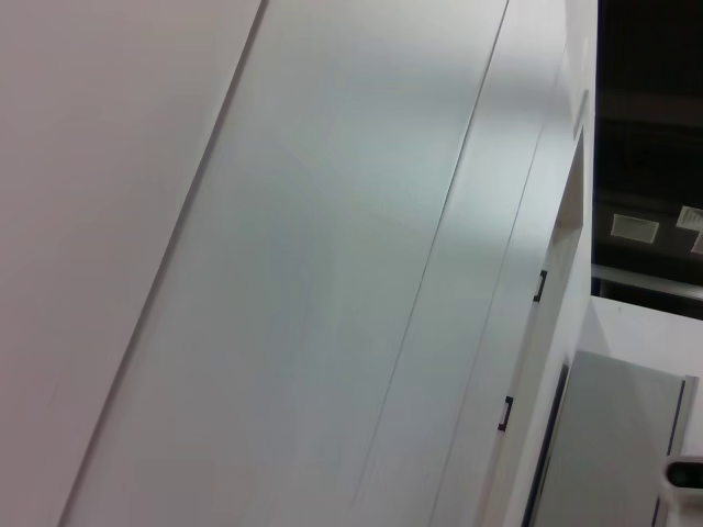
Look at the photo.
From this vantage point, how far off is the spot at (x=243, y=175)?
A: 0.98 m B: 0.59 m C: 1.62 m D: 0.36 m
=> D
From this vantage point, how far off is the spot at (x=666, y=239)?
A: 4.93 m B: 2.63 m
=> A
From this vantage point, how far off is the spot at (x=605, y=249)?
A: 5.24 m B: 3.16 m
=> A
